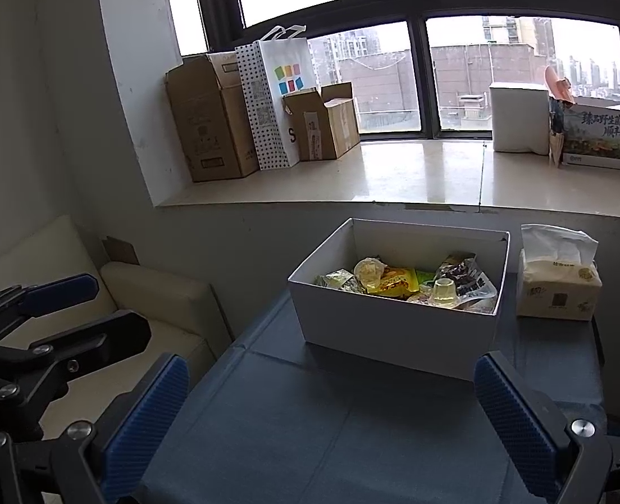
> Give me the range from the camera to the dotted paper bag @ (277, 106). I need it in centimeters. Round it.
95
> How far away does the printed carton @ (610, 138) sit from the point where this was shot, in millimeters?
566
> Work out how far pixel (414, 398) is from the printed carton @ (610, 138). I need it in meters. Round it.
0.77
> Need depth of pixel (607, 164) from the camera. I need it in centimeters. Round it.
60
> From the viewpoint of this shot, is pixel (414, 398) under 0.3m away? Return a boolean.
False
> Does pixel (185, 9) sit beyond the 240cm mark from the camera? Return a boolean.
False
